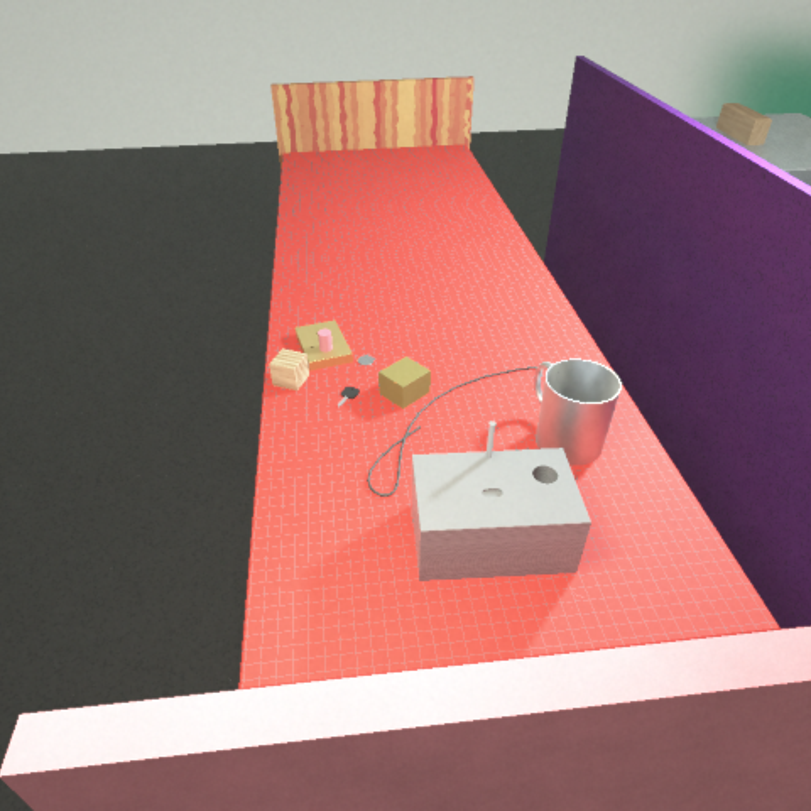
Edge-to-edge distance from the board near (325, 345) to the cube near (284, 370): 1 cm
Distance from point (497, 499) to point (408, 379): 27 cm
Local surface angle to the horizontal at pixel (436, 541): 90 deg
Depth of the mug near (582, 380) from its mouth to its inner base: 9 cm
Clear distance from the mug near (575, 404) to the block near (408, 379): 14 cm
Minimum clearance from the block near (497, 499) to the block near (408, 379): 17 cm
